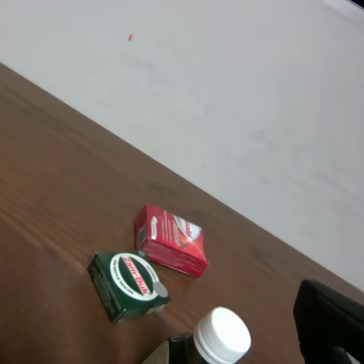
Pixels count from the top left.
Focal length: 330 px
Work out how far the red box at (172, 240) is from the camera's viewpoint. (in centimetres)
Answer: 38.4 cm
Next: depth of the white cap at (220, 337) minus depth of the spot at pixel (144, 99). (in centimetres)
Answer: -39.9 cm
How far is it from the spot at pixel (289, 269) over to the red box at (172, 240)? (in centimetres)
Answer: 29.0 cm
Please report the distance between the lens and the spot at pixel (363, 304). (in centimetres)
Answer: 64.2 cm
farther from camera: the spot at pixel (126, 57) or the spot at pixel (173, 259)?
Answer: The spot at pixel (126, 57)
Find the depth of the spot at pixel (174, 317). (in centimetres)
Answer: 34.1 cm
